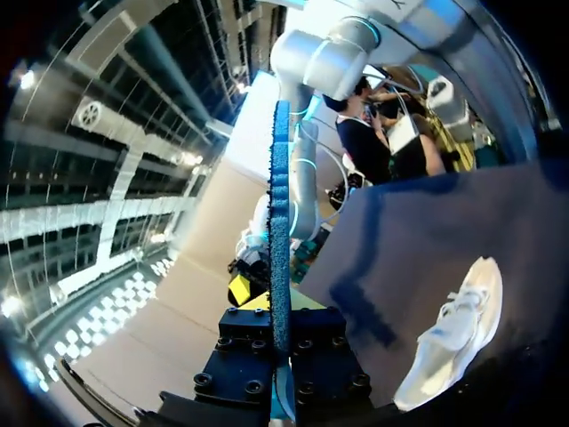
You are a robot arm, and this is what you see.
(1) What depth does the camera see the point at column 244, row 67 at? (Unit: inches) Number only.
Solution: 219.5
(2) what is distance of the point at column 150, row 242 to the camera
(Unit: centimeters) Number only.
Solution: 670.5
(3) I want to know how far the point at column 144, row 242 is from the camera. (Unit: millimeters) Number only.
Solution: 6397
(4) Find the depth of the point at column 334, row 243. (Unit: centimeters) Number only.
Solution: 91.4
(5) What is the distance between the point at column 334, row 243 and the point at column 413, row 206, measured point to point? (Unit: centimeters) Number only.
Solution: 47.5
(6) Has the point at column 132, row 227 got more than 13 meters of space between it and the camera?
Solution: no
